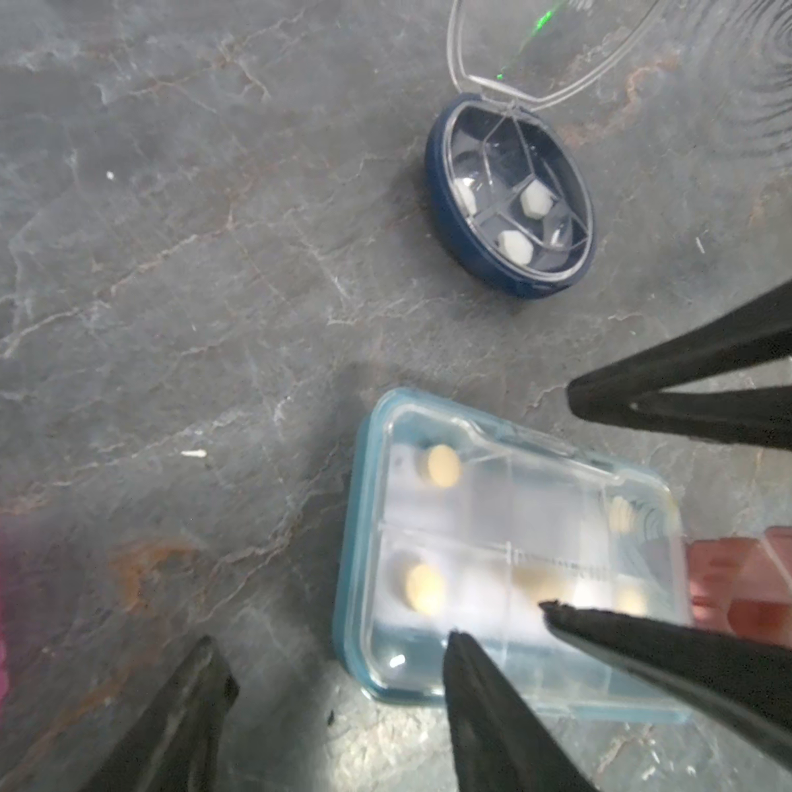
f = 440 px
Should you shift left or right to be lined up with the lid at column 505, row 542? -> Right
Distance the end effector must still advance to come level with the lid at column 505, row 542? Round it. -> About 3cm
